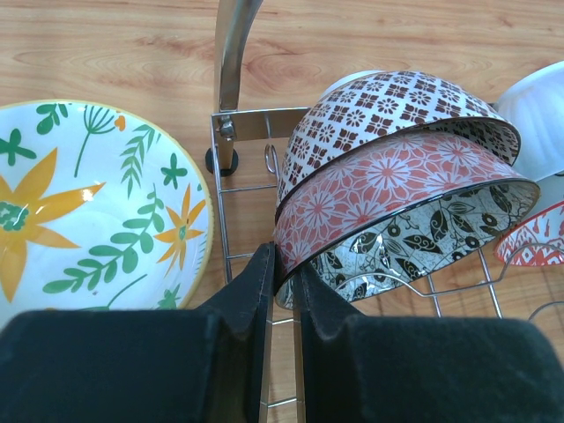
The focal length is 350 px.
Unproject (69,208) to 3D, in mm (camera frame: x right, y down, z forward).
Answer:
(-115, -3, 179)

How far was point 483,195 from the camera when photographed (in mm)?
159

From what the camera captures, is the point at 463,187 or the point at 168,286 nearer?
the point at 463,187

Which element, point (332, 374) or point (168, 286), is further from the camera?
point (168, 286)

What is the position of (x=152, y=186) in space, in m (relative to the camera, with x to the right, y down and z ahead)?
(-0.071, -0.015, 0.180)

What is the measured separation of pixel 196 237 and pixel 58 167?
85 millimetres

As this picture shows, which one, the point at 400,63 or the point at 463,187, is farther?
the point at 400,63

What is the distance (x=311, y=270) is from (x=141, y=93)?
212 millimetres

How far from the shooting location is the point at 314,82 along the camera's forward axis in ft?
0.953

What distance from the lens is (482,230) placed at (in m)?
0.169

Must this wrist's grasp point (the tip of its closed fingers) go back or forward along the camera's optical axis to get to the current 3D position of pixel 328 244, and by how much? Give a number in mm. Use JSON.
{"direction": "back", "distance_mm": 41}

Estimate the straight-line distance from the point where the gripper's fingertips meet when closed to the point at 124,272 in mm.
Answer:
88

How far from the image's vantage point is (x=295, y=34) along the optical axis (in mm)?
302

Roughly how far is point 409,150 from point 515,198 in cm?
6.4

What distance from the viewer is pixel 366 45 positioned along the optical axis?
1.034ft

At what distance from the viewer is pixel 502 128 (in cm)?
12.7

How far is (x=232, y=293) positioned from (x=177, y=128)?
0.635ft

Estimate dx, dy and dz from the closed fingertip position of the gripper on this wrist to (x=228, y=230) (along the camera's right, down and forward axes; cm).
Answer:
(-4.0, -0.8, 8.9)

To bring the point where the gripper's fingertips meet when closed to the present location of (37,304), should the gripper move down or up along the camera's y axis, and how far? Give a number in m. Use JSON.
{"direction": "down", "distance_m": 0.023}

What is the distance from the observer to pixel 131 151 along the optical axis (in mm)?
171

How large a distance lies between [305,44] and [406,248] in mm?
205

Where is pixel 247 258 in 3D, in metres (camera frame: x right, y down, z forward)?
(-0.027, 0.030, 0.236)

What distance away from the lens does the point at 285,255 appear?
125 mm

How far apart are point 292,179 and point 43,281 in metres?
0.132

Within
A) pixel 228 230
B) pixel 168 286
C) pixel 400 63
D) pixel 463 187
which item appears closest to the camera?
pixel 463 187

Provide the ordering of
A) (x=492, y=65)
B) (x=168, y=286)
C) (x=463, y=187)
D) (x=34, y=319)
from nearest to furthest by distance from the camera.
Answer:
(x=34, y=319), (x=463, y=187), (x=168, y=286), (x=492, y=65)

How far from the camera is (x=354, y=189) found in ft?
0.368
